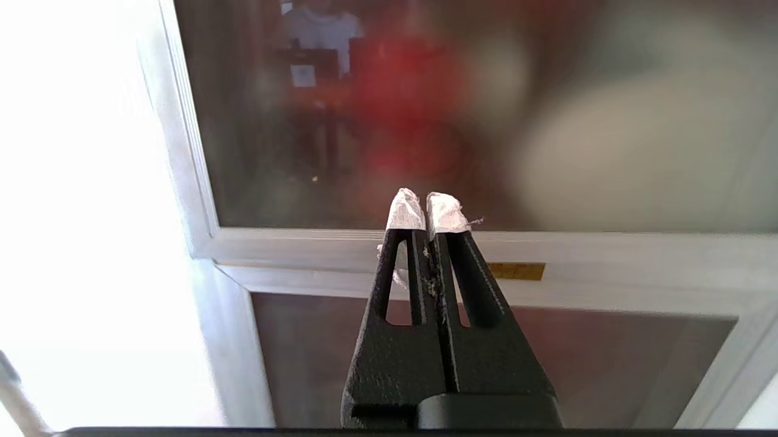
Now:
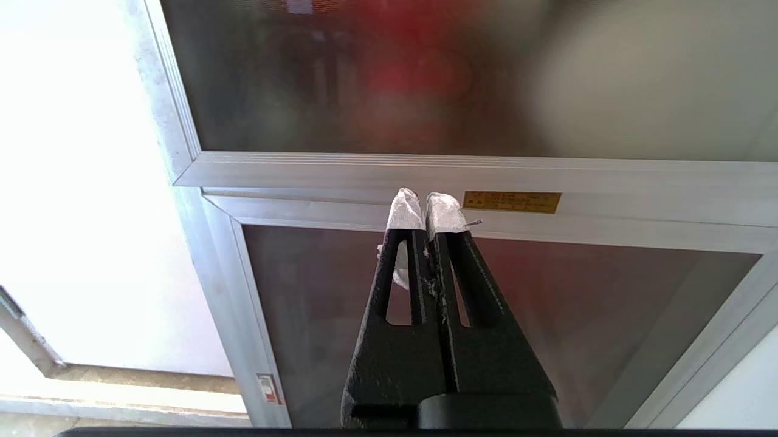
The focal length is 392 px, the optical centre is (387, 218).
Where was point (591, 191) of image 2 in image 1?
[573, 260]
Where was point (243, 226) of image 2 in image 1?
[251, 293]
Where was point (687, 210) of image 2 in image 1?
[663, 276]
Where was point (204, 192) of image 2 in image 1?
[217, 262]
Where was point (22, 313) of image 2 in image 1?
[17, 378]
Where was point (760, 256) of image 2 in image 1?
[737, 318]
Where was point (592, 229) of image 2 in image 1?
[577, 295]
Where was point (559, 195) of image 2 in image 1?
[544, 265]
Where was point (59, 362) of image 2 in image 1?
[49, 430]
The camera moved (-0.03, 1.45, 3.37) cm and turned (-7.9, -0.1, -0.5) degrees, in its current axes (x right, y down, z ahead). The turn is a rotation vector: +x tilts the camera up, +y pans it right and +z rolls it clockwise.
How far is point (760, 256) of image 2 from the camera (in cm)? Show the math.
In image 1: (737, 318)
Lens distortion: too large to triangulate
Depth ≈ 37.4 cm
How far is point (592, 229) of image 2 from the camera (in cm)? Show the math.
In image 1: (577, 295)
Lens distortion: small
Corrected for the turn = (577, 295) rotated by (7.9, 0.1, 0.5) degrees = (574, 242)
Parallax in x = 574 - 592 = -18 px
Pixels from centre = 574 - 387 = 187 px
Depth = (focal length * move right - pixels from centre * move ahead) / parallax = (392 * (-0.03) - 187 * 3.37) / (-18) = (-11.76 - 630.19) / (-18) = -641.95 / (-18) = 35.7 cm
